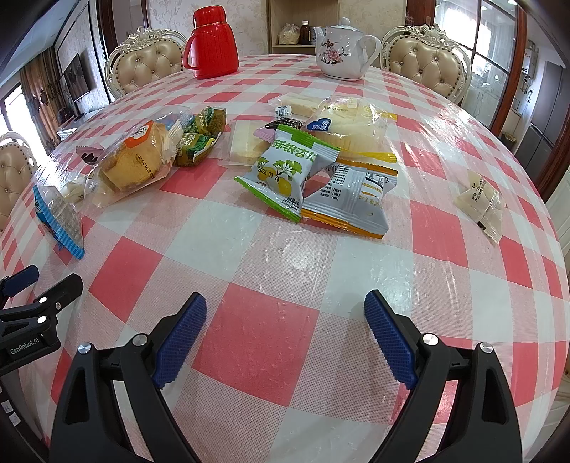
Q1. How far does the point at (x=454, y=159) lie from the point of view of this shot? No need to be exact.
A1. Approximately 22 cm.

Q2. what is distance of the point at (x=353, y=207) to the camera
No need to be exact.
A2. Depth: 14 cm.

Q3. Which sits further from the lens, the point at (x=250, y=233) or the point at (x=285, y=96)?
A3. That would be the point at (x=285, y=96).

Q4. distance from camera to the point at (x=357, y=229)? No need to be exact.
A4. I'd estimate 14 cm.

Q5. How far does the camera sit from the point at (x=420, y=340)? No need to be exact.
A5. 7 cm from the camera.

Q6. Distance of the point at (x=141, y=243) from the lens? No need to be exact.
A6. Its depth is about 15 cm.

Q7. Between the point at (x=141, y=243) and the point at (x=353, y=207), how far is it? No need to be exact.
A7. About 16 cm.

